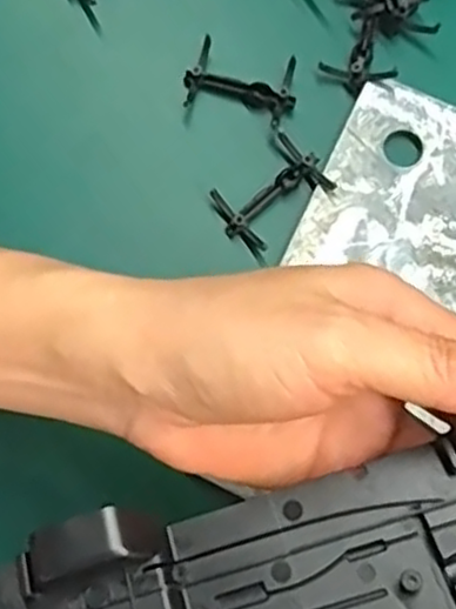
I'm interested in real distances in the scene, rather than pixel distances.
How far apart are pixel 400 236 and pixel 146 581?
0.630 ft

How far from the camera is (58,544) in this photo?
0.214 meters

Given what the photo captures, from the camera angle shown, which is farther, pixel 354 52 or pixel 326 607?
pixel 354 52

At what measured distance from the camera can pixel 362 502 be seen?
0.223 meters

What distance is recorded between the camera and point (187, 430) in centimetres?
22.7

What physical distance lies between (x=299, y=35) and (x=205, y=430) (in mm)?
224

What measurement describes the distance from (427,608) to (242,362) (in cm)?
8.1

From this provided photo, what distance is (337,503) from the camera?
0.224 meters

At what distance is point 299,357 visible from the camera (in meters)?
0.196

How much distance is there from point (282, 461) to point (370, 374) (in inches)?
2.05

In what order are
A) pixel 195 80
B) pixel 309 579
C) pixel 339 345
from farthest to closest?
pixel 195 80, pixel 309 579, pixel 339 345

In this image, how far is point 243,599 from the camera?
0.711 feet

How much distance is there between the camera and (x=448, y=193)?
35.0 centimetres

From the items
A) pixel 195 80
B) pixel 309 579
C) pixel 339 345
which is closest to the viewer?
pixel 339 345

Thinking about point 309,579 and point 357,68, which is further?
point 357,68

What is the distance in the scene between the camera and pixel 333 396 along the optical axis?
20.2cm

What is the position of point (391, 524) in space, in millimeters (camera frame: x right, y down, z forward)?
(45, 61, 219)

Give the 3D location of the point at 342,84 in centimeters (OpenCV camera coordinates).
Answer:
(5.3, -10.2, 36.3)

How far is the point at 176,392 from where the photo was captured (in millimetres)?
211

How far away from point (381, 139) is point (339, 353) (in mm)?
185

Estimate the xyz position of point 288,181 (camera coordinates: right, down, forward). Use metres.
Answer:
(0.026, -0.054, 0.345)

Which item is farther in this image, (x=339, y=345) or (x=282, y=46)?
(x=282, y=46)

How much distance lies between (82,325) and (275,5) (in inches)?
8.80
